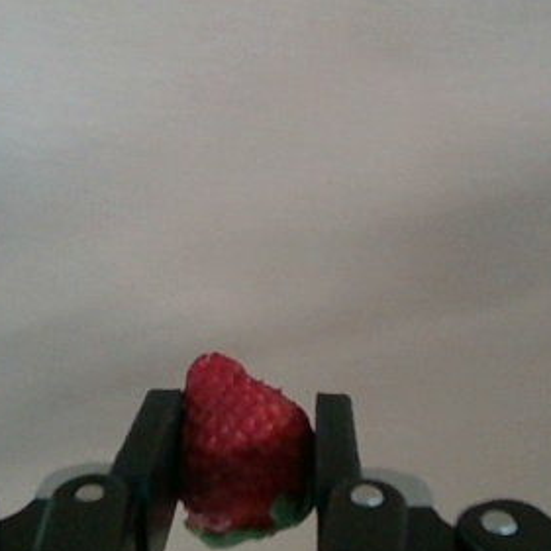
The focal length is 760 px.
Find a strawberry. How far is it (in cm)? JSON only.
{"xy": [246, 457], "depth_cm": 13.6}
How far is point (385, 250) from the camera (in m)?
0.262
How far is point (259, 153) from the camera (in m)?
0.256
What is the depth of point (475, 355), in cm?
26.9
